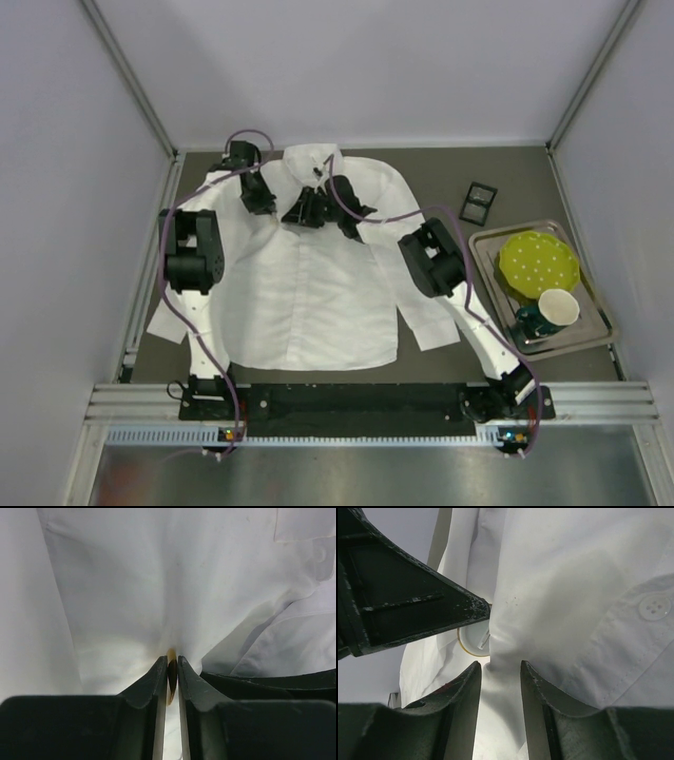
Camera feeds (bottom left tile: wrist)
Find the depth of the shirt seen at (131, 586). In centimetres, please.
13.6 cm.
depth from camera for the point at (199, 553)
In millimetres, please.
138 mm.
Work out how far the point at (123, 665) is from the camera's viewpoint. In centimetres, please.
16.2 cm.
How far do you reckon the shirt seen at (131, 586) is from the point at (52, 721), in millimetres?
114 mm.
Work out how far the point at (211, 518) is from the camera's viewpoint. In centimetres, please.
12.9 cm.
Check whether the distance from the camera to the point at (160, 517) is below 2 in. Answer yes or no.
No.
